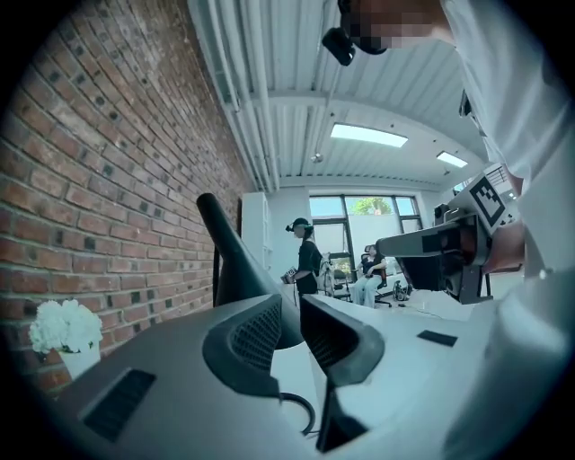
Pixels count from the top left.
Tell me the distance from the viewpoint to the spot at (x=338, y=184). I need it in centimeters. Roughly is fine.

Approx. 293 cm.

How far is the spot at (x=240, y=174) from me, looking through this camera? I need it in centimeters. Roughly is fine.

Approx. 166 cm.

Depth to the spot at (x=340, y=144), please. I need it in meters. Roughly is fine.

Approx. 2.02 m.

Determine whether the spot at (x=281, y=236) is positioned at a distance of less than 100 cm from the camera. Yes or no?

No.

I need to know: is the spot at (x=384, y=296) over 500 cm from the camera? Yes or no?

No.

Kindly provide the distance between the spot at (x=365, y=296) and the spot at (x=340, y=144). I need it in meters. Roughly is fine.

Approx. 2.72 m.

